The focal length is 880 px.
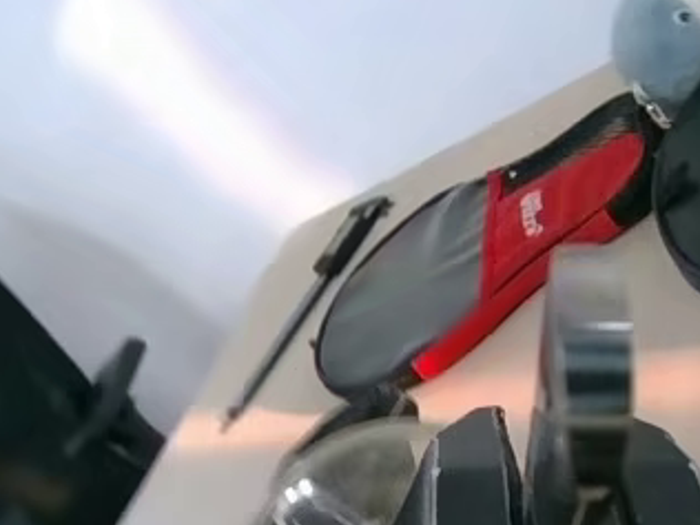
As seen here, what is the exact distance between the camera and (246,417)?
70.2cm

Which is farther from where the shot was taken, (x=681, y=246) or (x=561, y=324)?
(x=681, y=246)

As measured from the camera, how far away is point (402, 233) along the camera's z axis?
662 mm

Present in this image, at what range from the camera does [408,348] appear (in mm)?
530

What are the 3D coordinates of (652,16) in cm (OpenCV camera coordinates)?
(16.3, -13.2, 47.0)

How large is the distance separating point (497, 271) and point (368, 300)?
5.41 inches

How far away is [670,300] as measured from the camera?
402 millimetres

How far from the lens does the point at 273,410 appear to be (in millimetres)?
670

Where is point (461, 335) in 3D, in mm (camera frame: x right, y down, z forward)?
(66, 43, 504)

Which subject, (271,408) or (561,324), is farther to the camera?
(271,408)

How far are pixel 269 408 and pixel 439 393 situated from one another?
21.7cm

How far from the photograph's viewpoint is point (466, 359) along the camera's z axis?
1.656 ft

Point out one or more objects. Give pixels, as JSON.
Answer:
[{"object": "spoon", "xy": [583, 395]}]

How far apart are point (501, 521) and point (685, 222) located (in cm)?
35.8

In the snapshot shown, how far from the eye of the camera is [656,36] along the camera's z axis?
46.8 cm

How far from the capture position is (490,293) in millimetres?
503

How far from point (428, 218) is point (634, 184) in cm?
20.8
